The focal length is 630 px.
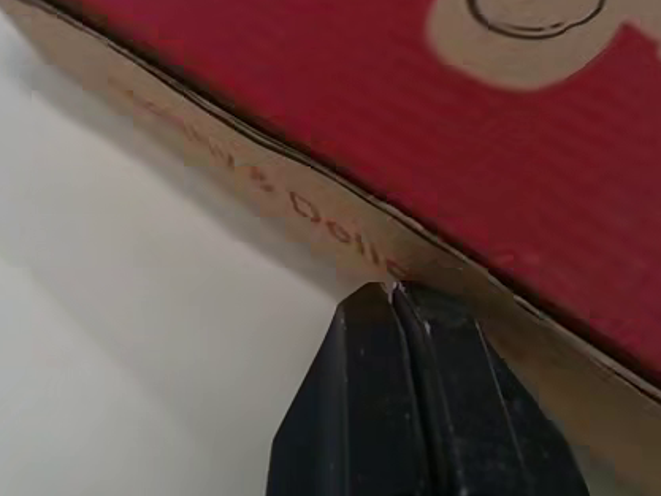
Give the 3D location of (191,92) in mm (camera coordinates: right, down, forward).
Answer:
(-24, -27, 109)

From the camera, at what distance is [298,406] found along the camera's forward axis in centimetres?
7.4

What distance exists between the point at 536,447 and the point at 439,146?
4.5 cm

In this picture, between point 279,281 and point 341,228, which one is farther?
point 279,281

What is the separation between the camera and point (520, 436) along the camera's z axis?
0.217 ft

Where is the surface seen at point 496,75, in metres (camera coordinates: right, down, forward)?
(0.026, -0.027, 0.098)

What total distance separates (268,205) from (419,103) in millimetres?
44

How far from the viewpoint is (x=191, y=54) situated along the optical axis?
4.26 inches

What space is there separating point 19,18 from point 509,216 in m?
0.12

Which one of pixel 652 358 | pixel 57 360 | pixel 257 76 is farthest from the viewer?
pixel 57 360

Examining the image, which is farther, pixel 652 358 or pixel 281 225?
pixel 281 225

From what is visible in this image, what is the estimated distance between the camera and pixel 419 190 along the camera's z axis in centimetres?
8.9

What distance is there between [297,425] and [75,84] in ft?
0.42

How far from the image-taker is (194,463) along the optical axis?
0.405 ft

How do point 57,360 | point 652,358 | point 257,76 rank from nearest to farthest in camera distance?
point 652,358, point 257,76, point 57,360

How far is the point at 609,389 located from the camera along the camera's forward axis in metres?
0.08

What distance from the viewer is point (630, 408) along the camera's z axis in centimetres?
8.1

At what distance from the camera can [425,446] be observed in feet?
0.21

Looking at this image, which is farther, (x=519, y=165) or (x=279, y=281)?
(x=279, y=281)

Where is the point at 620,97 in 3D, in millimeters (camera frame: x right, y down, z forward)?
(43, -23, 93)

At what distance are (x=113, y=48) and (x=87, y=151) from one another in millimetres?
47

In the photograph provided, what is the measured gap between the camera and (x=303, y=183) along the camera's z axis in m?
0.10

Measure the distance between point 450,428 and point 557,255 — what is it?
1.17 inches
